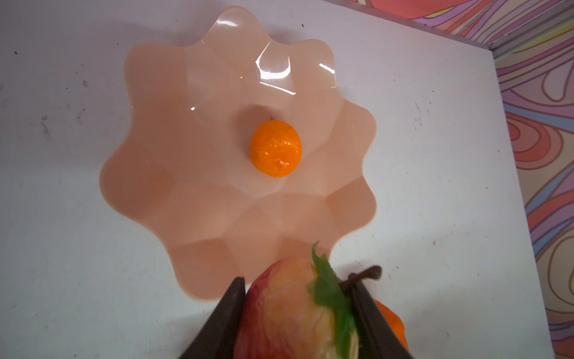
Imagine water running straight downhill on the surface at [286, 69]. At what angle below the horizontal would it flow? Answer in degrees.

49

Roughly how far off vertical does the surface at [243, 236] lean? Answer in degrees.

57

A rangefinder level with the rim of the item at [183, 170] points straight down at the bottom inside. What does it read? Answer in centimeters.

6

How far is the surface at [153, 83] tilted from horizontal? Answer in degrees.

44

